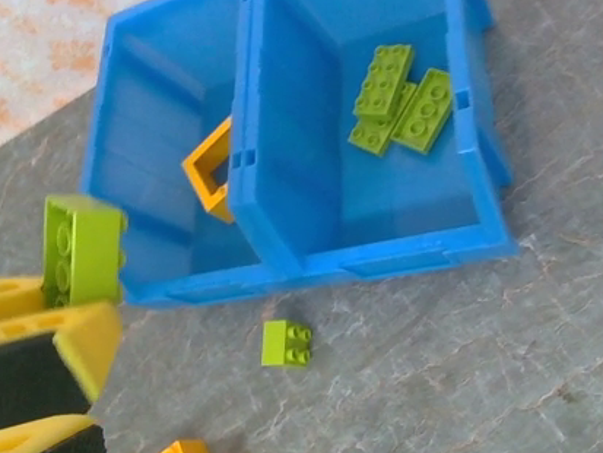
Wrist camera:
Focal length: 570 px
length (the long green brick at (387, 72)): 0.064 meters
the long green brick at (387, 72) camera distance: 0.444 meters
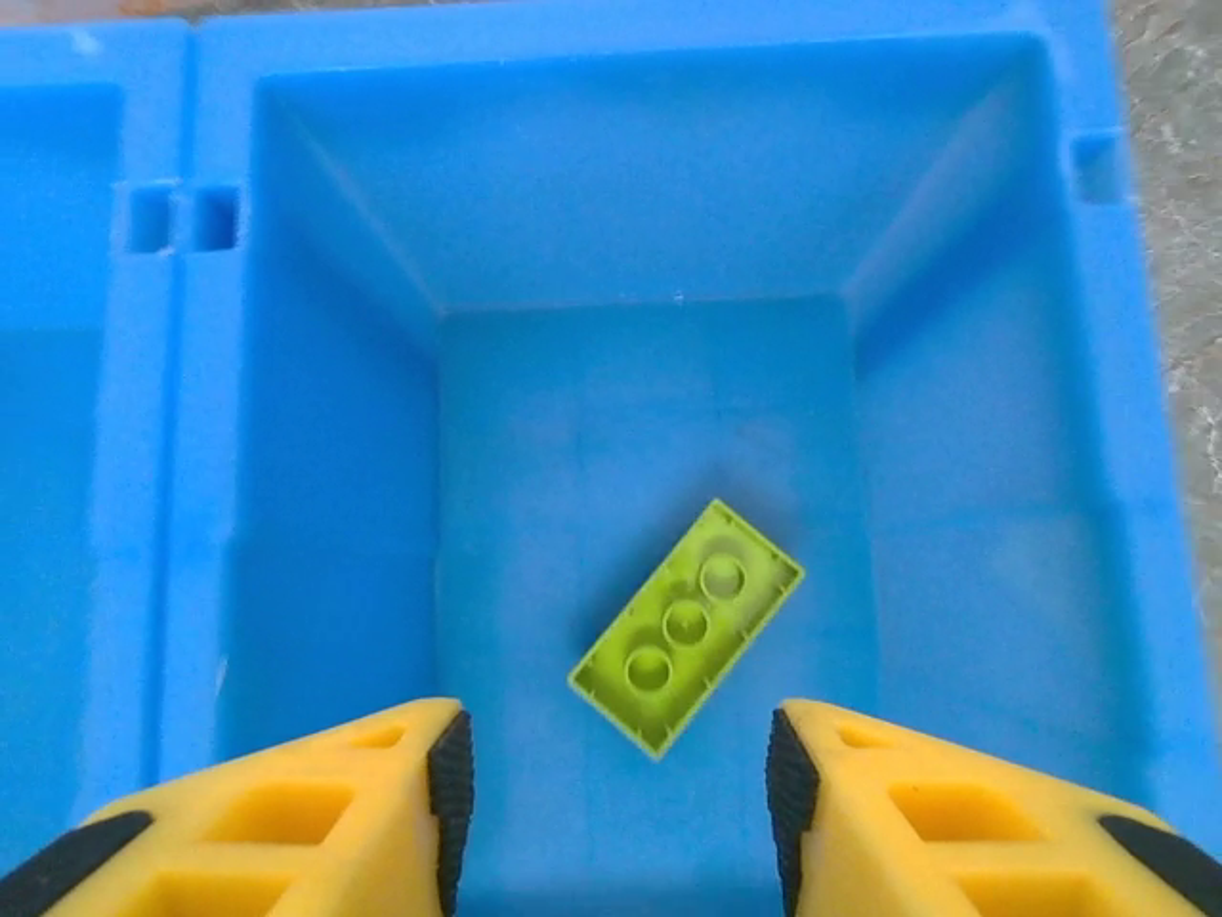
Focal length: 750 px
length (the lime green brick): 0.064 meters
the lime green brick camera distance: 0.203 meters
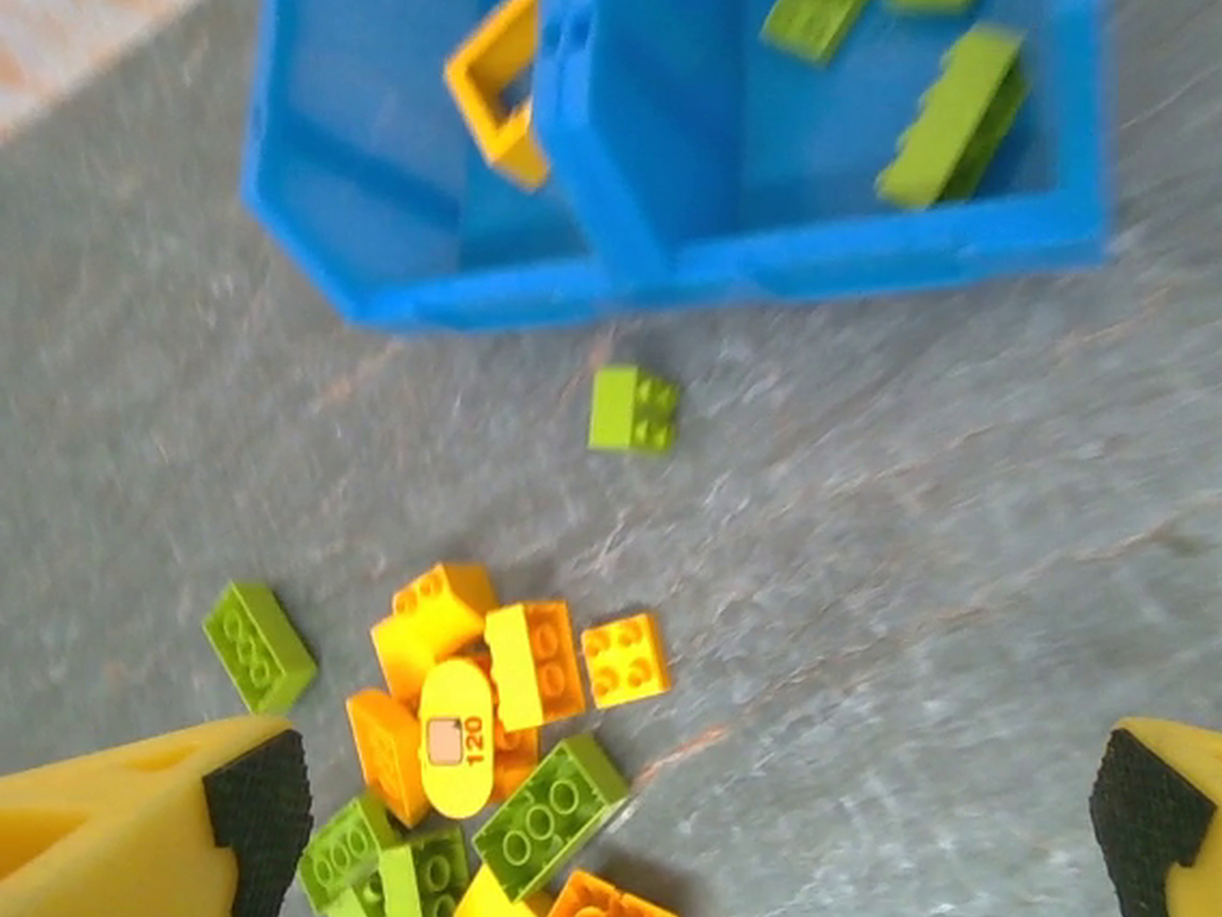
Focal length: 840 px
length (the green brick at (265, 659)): 0.069 meters
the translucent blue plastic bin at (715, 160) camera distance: 0.339 meters
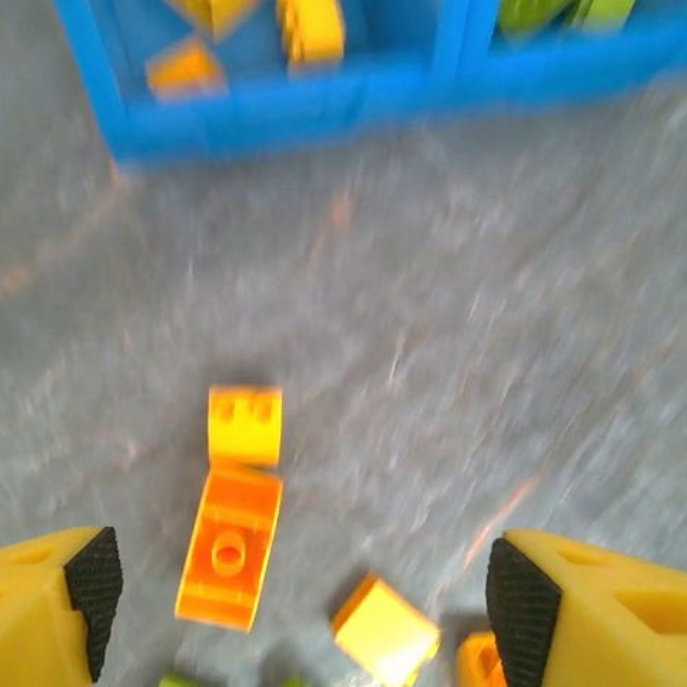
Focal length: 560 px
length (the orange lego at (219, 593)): 0.062 meters
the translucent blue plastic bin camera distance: 0.241 meters
